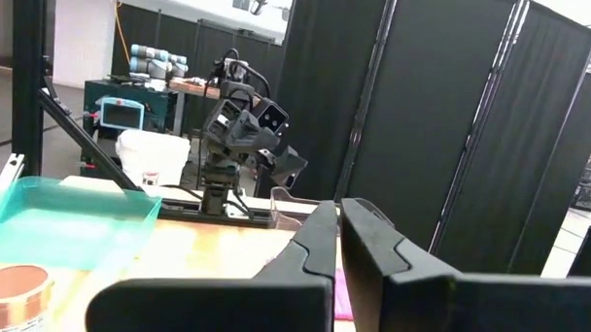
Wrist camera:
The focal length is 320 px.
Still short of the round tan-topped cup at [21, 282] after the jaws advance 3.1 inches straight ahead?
Yes

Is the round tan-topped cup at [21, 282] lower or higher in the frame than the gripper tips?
Lower

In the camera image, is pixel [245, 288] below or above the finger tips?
Below

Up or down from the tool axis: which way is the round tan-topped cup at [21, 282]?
Down

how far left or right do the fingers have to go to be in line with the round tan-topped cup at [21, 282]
11.1 inches to the left

